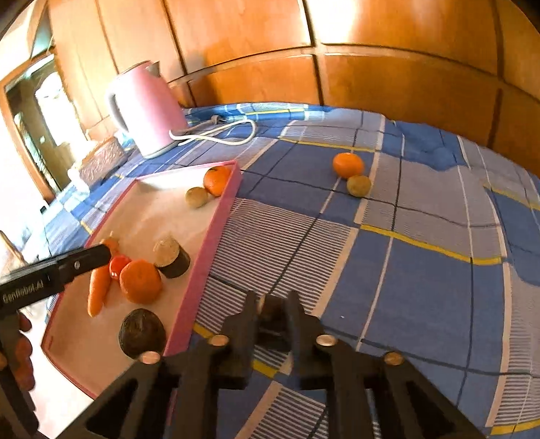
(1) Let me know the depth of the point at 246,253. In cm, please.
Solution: 20.7cm
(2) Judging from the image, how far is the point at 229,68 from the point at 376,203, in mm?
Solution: 483mm
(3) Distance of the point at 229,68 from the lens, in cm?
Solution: 46.1cm
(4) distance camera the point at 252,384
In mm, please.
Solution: 118mm
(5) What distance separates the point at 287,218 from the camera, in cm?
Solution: 23.3cm
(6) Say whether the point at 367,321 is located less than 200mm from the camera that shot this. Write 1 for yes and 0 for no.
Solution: 1
